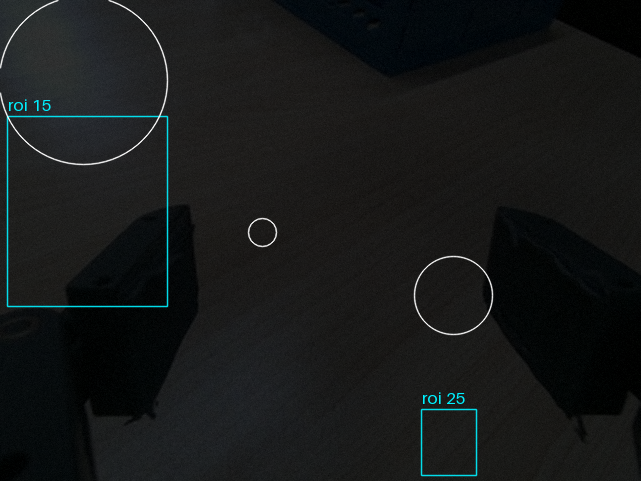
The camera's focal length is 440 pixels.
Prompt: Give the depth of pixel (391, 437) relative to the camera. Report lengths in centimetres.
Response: 16.1

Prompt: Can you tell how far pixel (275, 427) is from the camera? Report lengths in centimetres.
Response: 15.7

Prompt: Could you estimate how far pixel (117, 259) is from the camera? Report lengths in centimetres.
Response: 8.0

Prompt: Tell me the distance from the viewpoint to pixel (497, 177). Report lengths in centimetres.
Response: 27.6

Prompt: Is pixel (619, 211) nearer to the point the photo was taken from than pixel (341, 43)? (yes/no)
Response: Yes.

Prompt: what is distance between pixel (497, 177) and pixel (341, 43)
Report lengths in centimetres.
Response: 17.9

